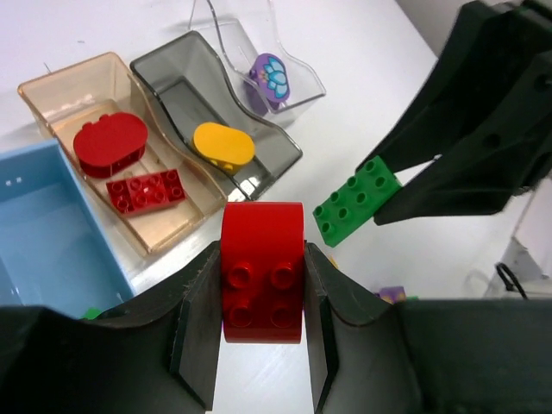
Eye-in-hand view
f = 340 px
Taking its longest dimension, the green brick @ (351, 206) measures about 62 millimetres.
The distance between the camera and the green brick @ (351, 206) comes out to 228 millimetres.
